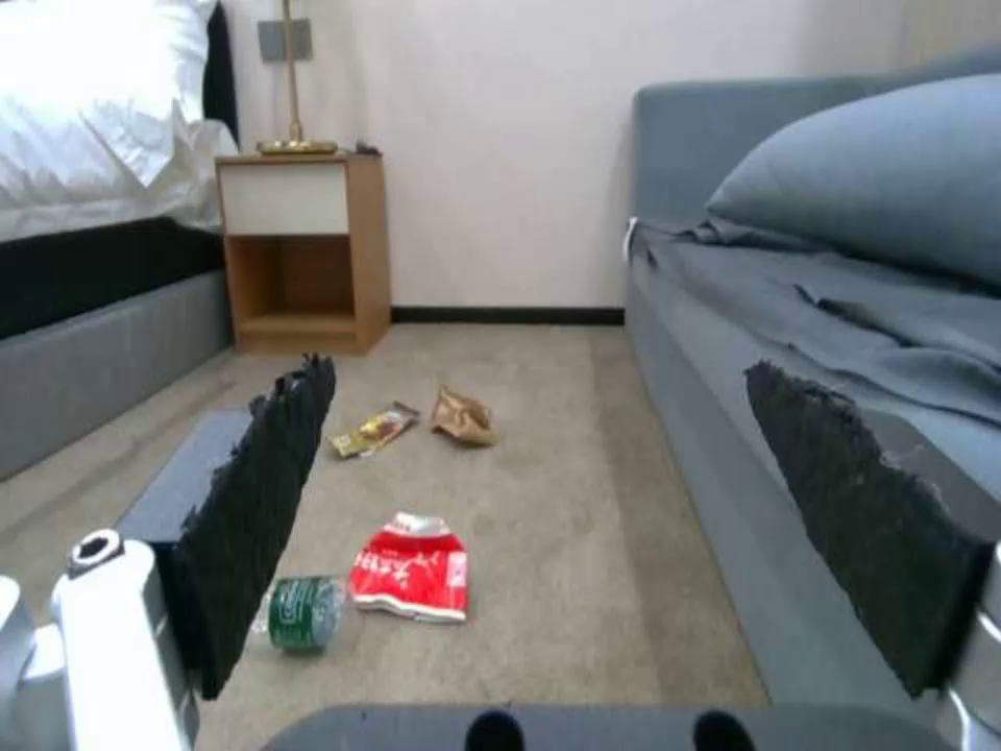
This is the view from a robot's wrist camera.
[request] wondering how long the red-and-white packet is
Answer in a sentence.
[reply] It's about 153 mm long.
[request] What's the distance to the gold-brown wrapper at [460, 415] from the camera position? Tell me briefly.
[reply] Approximately 1033 mm.
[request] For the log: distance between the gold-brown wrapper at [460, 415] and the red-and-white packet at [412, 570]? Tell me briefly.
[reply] 389 mm
